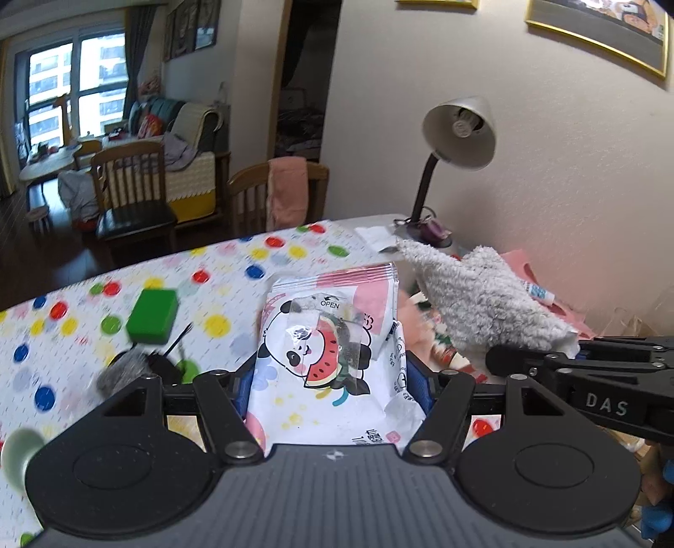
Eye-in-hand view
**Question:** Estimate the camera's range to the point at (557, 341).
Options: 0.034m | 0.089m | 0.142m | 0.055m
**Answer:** 0.142m

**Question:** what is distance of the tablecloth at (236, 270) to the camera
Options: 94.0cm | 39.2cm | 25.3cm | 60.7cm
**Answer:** 60.7cm

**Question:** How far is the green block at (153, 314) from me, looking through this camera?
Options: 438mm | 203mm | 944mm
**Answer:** 438mm

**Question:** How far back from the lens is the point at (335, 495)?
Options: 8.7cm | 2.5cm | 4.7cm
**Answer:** 4.7cm

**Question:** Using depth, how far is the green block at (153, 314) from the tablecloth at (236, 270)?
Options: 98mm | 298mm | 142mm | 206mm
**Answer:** 206mm

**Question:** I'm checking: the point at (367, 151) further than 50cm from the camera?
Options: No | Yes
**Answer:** Yes

